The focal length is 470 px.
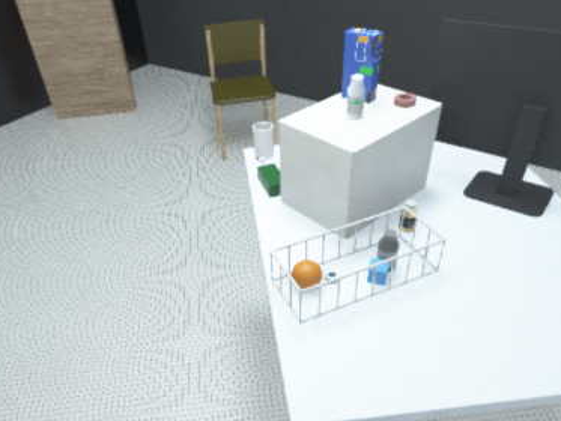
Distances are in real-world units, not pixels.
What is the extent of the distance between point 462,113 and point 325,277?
0.660 metres

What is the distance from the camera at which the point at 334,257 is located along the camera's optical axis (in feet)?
4.054

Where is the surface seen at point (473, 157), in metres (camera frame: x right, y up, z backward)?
(0.648, 0.177, -1.650)

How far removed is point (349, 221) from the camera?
1.278 m

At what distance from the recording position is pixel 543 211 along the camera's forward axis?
4.509ft

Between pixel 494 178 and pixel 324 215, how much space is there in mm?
584

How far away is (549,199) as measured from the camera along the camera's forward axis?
4.661ft

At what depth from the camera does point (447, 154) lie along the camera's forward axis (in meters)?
1.673

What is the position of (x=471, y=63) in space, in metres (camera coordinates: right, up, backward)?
(0.517, 0.397, -1.344)

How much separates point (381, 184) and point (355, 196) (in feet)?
0.354

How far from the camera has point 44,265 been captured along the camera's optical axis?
2583 millimetres

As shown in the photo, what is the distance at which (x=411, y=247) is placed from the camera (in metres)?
1.267

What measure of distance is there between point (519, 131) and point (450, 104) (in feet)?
0.671

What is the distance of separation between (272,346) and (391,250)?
1.115 meters

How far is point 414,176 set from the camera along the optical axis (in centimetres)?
142.5

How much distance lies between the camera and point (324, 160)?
4.059ft

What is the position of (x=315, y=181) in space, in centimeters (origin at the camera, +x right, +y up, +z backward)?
(9.3, 7.9, -130.1)

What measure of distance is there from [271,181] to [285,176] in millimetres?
99
